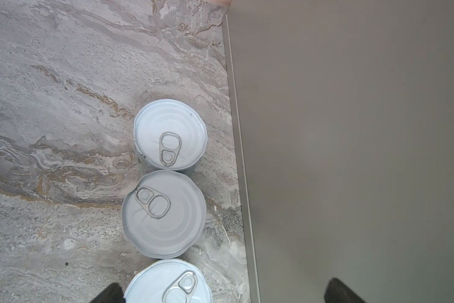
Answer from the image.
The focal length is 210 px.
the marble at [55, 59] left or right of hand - Left.
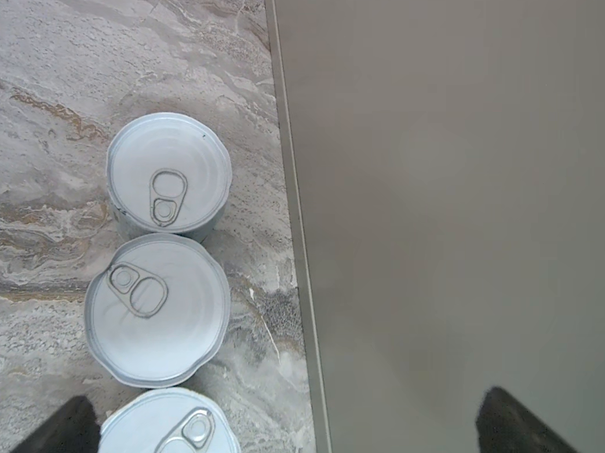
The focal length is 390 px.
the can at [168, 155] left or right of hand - Left.
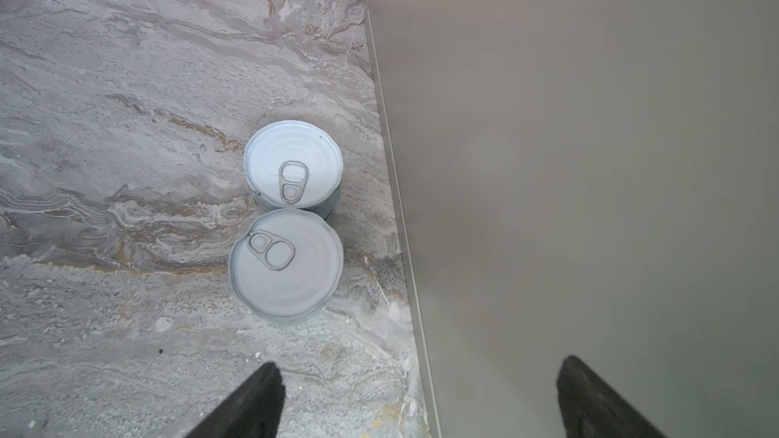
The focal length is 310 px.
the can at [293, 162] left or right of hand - Left.
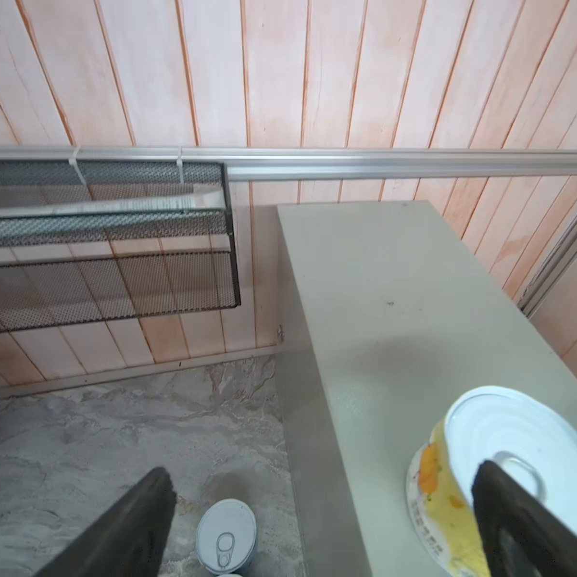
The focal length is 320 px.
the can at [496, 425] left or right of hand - Right.
